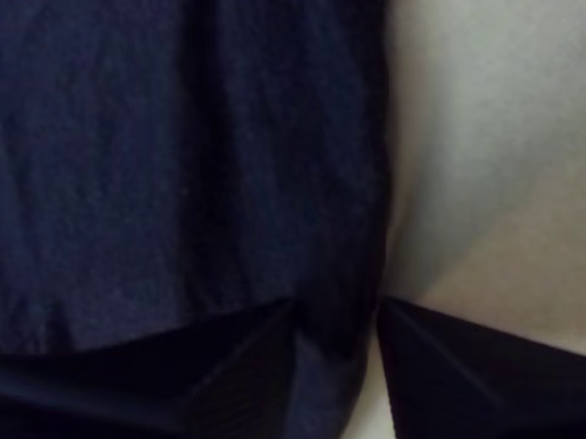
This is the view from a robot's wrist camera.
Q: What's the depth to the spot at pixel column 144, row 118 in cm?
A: 13.6
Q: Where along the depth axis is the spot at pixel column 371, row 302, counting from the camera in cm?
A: 10.8
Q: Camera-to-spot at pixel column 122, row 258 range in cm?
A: 15.8
